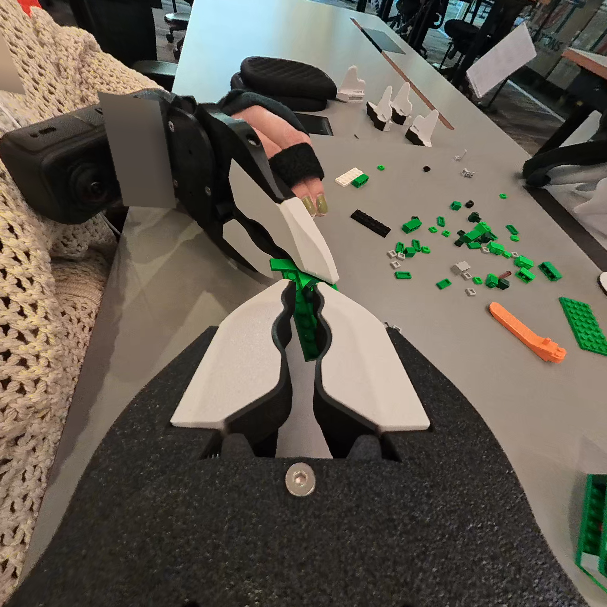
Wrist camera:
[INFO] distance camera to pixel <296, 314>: 14cm
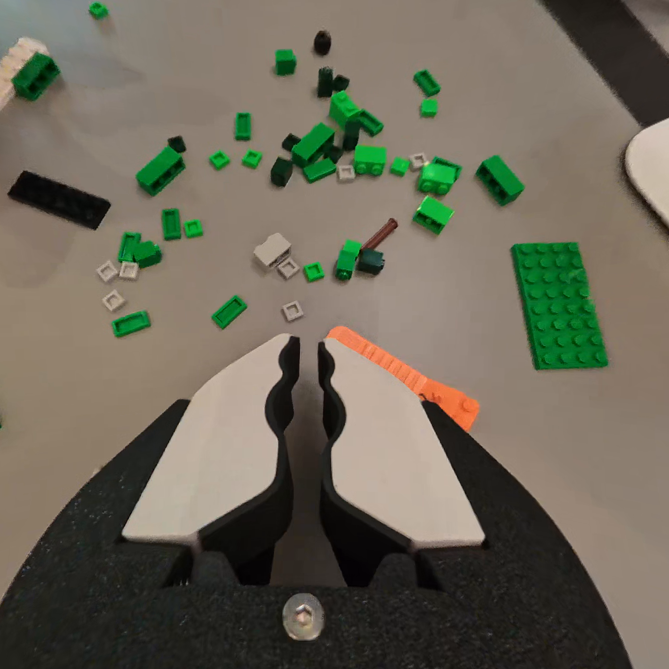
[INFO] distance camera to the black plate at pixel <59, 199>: 18cm
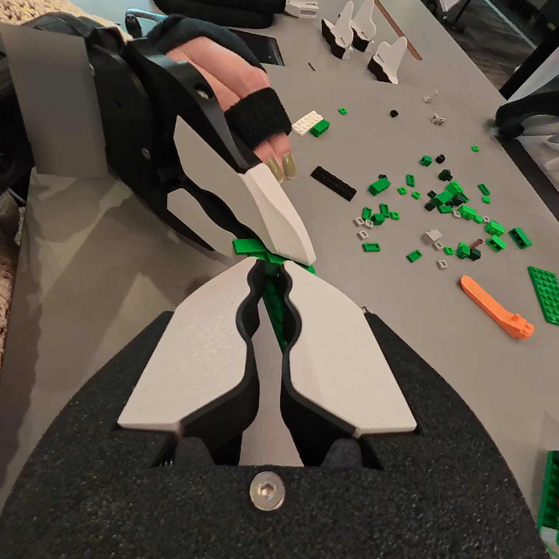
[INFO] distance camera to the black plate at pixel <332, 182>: 30cm
